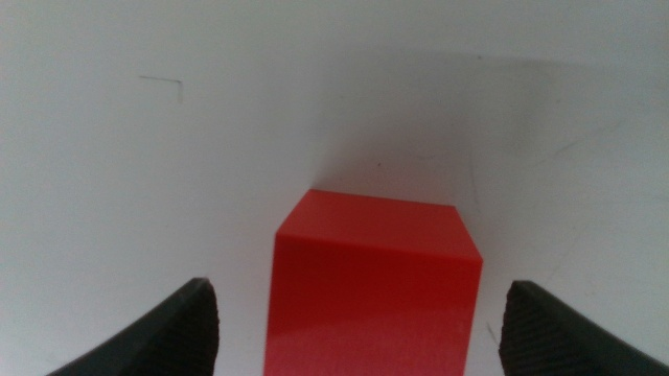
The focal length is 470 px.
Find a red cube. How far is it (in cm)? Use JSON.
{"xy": [372, 287], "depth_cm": 10.9}
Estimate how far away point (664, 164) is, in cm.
14.3
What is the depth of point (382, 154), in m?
0.151
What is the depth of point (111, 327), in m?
0.172
